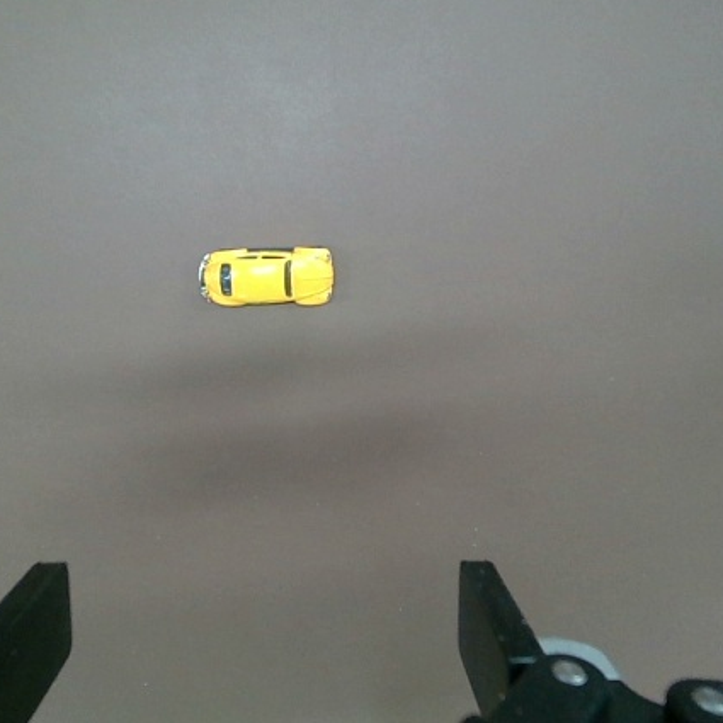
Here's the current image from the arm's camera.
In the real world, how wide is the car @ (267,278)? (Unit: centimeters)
Roughly 4.5 centimeters.

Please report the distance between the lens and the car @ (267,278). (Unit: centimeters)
Roughly 52.5 centimeters.

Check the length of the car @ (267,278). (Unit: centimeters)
Roughly 10.9 centimeters.

